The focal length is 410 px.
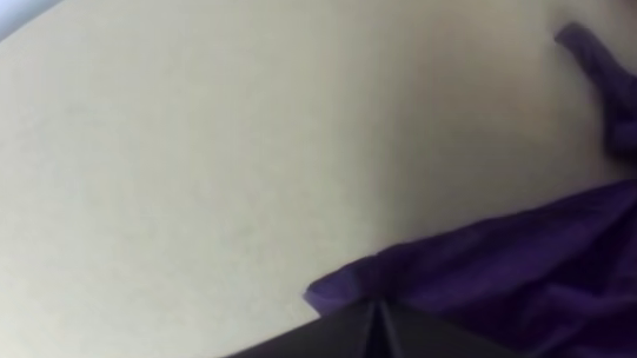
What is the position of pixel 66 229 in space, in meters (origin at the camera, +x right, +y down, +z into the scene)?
(-0.178, 0.031, 0.244)

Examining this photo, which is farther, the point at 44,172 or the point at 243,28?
the point at 243,28

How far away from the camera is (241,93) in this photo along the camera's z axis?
0.291 meters

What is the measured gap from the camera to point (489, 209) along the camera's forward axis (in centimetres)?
26.9

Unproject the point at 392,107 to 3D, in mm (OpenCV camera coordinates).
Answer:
(54, -53, 295)

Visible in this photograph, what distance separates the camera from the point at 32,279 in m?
0.229

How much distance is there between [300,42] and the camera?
1.024 ft

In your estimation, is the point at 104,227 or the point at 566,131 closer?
the point at 104,227

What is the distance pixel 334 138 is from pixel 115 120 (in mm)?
165

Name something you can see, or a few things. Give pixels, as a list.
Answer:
- t-shirt [568, 265]

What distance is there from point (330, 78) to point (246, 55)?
0.068 m

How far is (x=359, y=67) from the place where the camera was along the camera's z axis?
1.005ft

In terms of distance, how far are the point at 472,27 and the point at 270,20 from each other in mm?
181

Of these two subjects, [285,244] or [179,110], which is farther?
[179,110]

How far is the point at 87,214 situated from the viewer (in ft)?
0.817

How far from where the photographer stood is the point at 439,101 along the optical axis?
300 millimetres

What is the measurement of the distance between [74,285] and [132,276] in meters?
0.046

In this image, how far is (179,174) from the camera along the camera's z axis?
26.4 centimetres
